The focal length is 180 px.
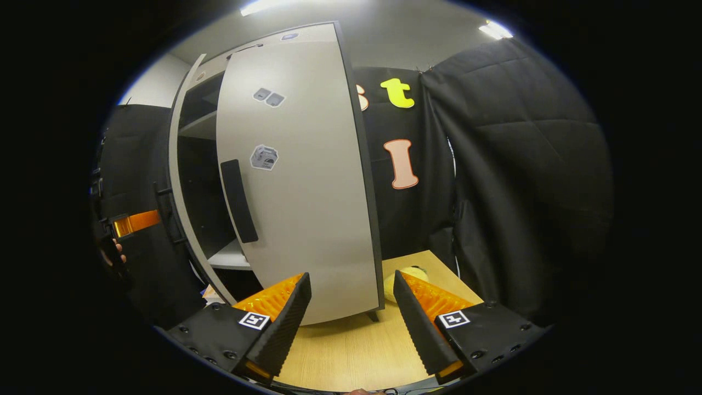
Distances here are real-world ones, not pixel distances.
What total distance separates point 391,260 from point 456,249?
16.98 inches

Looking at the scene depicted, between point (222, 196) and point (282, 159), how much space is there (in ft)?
1.578

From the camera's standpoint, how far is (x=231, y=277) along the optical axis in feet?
1.470

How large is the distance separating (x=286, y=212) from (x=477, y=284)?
1.022 meters

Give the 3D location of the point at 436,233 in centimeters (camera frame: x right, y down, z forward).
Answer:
(52.4, 22.5, 98.2)

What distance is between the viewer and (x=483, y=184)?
69.1 cm

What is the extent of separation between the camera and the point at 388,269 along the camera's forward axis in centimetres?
76.0

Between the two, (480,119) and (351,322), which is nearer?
(351,322)

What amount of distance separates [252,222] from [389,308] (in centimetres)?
52.4

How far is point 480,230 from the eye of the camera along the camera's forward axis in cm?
76.2

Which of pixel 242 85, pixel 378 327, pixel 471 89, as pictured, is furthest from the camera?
pixel 471 89

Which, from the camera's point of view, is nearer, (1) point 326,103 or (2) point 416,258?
(1) point 326,103

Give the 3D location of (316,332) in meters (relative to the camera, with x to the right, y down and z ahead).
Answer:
(-0.110, 0.461, 0.393)

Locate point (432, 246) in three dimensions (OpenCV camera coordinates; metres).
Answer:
(0.510, 0.317, 0.985)

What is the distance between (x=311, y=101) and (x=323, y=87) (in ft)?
0.140

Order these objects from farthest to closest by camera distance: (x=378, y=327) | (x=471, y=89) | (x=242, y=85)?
(x=471, y=89)
(x=378, y=327)
(x=242, y=85)

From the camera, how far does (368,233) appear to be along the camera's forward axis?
1.062 ft

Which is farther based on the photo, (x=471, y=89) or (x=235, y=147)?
(x=471, y=89)

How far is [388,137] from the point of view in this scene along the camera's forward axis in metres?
0.888

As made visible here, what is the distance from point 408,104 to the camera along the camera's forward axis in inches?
35.32

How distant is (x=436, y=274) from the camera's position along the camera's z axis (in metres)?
0.640

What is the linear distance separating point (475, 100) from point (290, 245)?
1022mm

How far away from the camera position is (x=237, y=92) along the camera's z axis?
0.639ft
